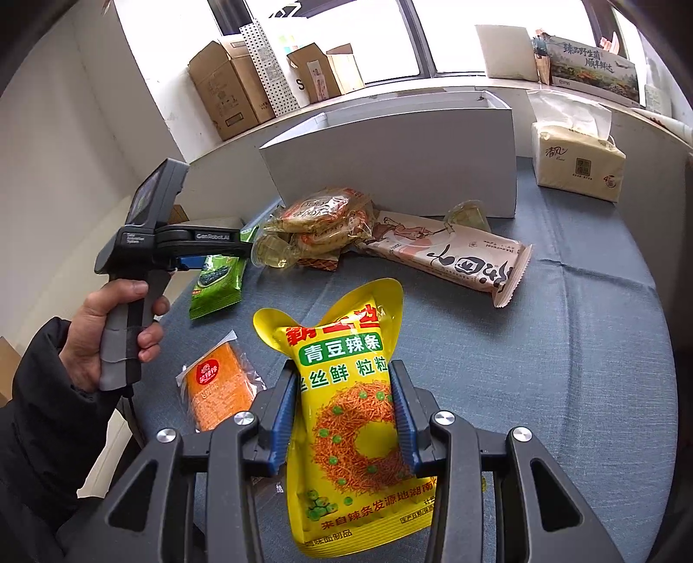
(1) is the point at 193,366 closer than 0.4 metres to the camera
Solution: Yep.
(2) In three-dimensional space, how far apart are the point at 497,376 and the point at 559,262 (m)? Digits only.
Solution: 0.13
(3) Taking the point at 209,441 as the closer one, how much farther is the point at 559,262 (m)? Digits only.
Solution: 0.11
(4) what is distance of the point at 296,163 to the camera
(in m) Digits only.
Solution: 0.28
